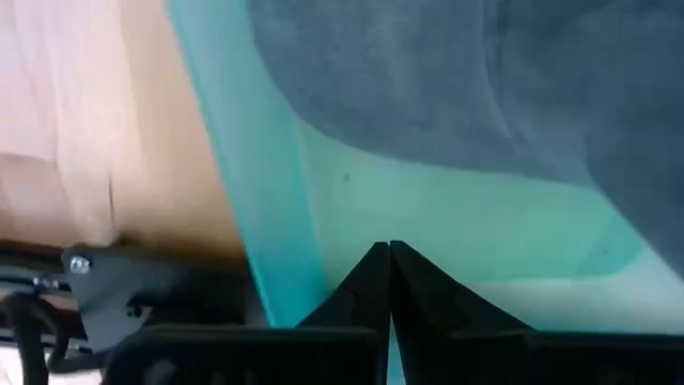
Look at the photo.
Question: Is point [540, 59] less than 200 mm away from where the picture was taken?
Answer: yes

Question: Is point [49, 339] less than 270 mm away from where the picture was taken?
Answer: yes

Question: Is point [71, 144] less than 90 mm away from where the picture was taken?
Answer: no

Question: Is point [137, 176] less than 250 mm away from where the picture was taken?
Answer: yes

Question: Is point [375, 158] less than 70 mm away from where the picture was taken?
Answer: no

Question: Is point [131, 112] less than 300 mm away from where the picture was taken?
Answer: yes

